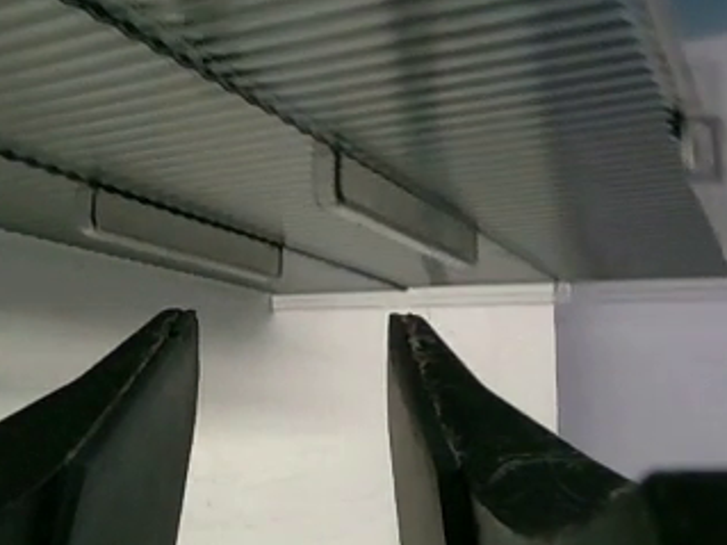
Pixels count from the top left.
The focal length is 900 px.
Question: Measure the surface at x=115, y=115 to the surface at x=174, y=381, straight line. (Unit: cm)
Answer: Around 4.0 cm, point to point.

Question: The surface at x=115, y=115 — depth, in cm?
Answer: 13.0 cm, roughly.

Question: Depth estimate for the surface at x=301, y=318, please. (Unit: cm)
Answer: 35.1 cm, roughly.

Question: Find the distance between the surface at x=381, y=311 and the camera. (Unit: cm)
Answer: It's roughly 41.9 cm from the lens.

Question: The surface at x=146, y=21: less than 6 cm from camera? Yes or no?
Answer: no

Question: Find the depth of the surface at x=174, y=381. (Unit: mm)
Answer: Somewhere near 123 mm.

